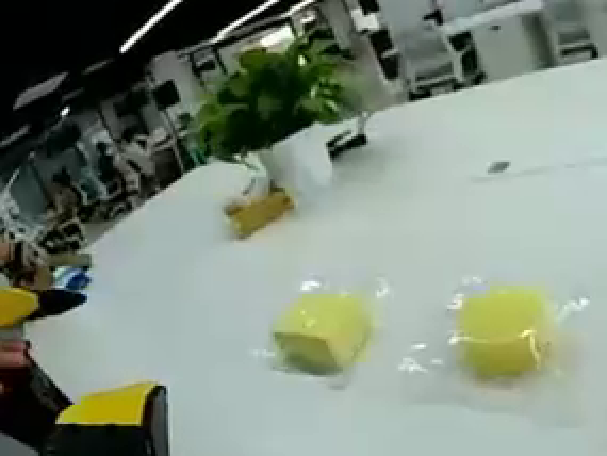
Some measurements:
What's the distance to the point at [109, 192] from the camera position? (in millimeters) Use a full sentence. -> In camera coordinates, the point at [109, 192] has a depth of 5352 mm.
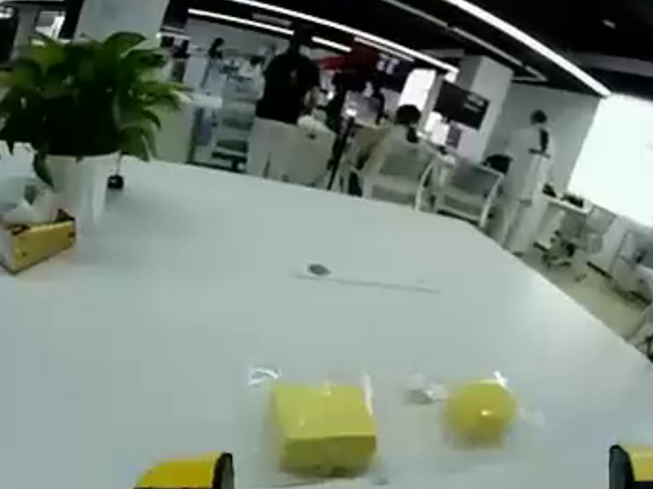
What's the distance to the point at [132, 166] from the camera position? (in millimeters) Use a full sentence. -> In camera coordinates, the point at [132, 166] has a depth of 1019 mm.
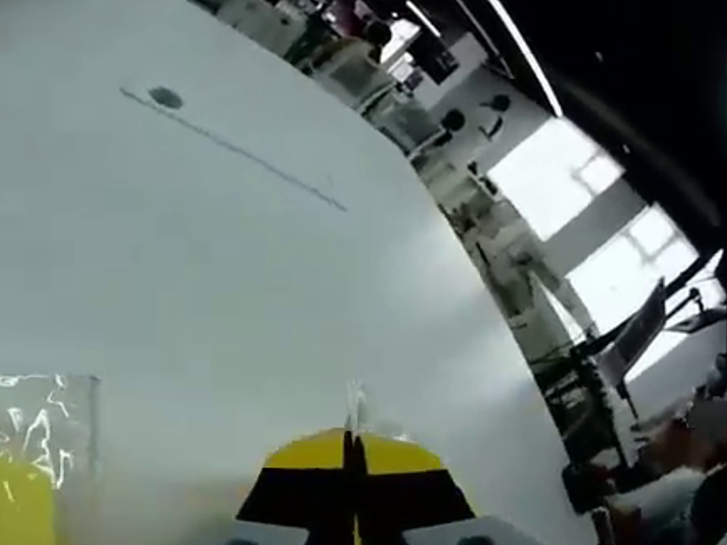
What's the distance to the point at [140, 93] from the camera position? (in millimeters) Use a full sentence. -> In camera coordinates, the point at [140, 93] has a depth of 264 mm.
